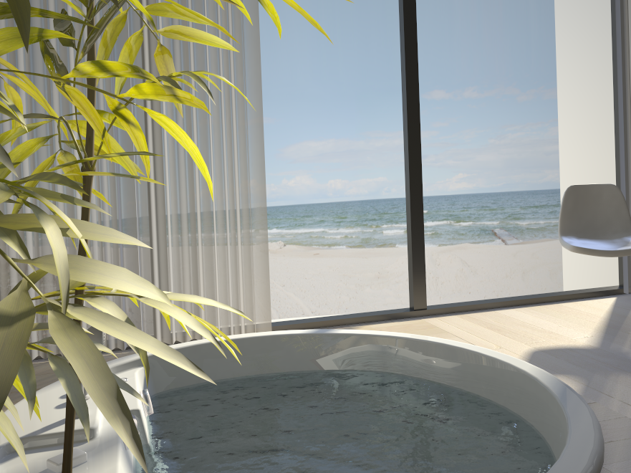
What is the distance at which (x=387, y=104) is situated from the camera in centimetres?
1372

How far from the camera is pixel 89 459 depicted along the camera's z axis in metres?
1.56

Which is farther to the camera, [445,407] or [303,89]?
[303,89]

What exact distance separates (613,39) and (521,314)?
1.75m

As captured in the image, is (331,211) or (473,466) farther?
(331,211)

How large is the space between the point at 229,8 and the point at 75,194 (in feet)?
3.61

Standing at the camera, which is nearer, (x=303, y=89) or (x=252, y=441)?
(x=252, y=441)

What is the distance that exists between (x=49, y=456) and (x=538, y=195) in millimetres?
13551

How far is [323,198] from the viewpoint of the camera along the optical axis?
45.2 feet

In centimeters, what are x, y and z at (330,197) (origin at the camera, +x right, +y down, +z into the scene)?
(33, -85, 1380)

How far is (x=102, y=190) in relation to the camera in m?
2.79

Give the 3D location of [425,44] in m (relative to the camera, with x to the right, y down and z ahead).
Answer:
(2.40, -4.21, 13.61)

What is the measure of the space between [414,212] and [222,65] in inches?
49.4

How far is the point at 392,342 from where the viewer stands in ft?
8.02

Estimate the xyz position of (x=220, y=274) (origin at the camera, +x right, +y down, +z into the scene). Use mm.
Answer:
(-450, 176, 3023)

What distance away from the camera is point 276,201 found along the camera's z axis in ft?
44.7

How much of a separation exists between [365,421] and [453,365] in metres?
0.45

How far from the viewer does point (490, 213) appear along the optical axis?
1396 centimetres

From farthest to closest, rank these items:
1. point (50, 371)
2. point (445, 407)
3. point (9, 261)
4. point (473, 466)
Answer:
point (50, 371) → point (445, 407) → point (473, 466) → point (9, 261)

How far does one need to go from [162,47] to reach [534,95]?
14.1 meters

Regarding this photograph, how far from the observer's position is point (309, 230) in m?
13.8

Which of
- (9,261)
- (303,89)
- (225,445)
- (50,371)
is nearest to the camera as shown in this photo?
(9,261)

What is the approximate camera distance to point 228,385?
2.38 m
